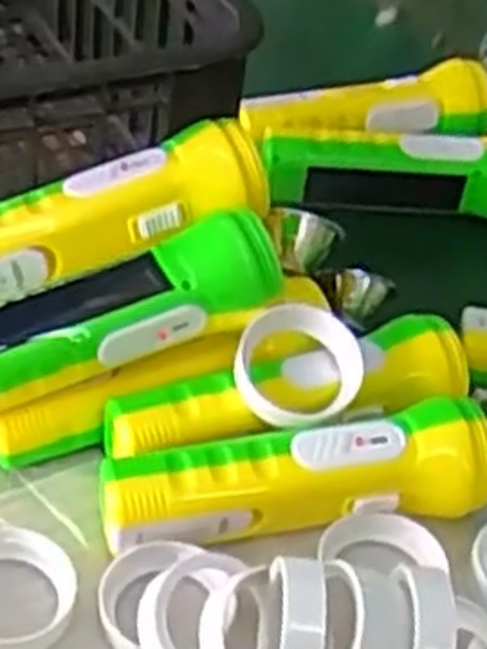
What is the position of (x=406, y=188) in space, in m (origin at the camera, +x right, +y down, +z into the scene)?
(0.088, -0.073, 0.627)

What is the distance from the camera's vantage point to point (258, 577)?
1.355 feet

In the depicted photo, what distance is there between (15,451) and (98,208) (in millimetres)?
109

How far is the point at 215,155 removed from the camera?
19.39 inches

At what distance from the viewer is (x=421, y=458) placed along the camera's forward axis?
17.77 inches

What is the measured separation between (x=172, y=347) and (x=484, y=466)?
139mm

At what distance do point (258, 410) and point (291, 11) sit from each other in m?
0.60

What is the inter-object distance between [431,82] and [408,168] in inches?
2.78

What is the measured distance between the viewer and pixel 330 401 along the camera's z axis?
0.47 m

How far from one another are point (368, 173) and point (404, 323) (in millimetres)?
146

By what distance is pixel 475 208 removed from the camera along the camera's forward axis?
0.63 metres

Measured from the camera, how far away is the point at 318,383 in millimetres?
484

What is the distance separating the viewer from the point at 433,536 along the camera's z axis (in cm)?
47.2

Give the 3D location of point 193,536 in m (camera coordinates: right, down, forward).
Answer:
(-0.020, 0.084, 0.448)

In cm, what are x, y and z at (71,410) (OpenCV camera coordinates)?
(-7.3, 3.6, 48.0)

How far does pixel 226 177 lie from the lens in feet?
1.63

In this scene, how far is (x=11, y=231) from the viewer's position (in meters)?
0.48

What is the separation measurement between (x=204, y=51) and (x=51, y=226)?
9.7cm
